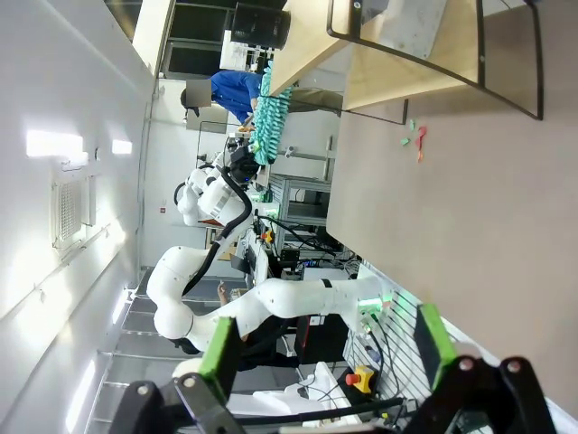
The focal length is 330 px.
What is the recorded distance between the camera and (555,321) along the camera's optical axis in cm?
32.4

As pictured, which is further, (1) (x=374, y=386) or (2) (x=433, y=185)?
(1) (x=374, y=386)

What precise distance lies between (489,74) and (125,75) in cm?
449.0

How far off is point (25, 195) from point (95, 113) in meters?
1.561

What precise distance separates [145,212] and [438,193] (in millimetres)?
5752

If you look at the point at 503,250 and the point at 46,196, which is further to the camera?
the point at 46,196

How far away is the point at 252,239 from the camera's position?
3.042m

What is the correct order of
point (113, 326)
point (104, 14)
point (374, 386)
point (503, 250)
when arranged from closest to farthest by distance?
1. point (503, 250)
2. point (374, 386)
3. point (104, 14)
4. point (113, 326)

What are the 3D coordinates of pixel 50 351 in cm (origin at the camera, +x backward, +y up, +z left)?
(-216.0, -107.9, 197.9)

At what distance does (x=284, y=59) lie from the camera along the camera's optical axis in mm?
519

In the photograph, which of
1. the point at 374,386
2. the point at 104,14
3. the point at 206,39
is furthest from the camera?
the point at 206,39

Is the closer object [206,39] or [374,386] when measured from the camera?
[374,386]

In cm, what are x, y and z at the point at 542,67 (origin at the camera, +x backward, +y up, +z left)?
(-33.7, 23.7, -39.2)

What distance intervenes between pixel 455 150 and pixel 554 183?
0.750 ft

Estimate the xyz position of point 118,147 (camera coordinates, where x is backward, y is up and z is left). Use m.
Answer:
(-4.018, 1.047, 2.219)

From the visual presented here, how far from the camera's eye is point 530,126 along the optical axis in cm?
38.0

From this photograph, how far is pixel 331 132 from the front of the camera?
3.203m

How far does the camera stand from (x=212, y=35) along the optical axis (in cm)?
498.7

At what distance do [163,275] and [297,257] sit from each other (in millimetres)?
1669

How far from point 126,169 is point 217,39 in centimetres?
272.3

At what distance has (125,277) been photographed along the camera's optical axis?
192.25 inches

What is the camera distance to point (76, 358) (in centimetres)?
272.4

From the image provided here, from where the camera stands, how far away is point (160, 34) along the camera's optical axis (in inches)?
175.02
